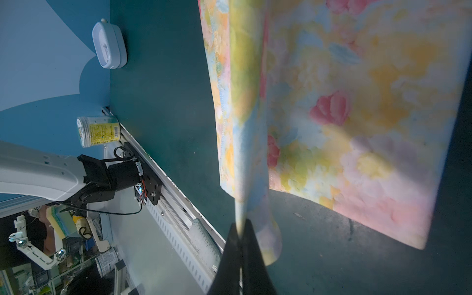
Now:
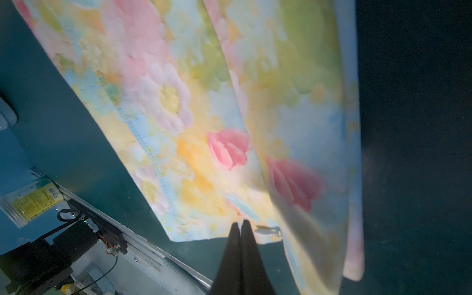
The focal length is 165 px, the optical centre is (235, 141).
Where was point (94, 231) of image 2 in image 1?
[139, 174]
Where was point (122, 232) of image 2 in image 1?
[162, 184]
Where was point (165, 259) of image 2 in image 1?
[197, 219]
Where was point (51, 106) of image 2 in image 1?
[166, 62]
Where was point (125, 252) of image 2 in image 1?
[155, 203]
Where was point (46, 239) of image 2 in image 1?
[105, 163]
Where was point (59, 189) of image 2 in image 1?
[121, 130]
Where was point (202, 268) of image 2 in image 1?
hidden
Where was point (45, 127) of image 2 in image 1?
[146, 77]
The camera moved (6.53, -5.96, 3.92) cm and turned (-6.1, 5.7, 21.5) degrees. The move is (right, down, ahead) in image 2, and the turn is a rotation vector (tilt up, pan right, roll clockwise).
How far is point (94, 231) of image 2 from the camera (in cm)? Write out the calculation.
In image 1: (139, 174)
Lens distortion: small, but non-square pixels can throw off triangulation
Estimated depth ~ 37.2 cm
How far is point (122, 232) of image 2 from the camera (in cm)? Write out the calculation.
In image 1: (162, 184)
Lens distortion: small, but non-square pixels can throw off triangulation
Estimated depth ~ 34.8 cm
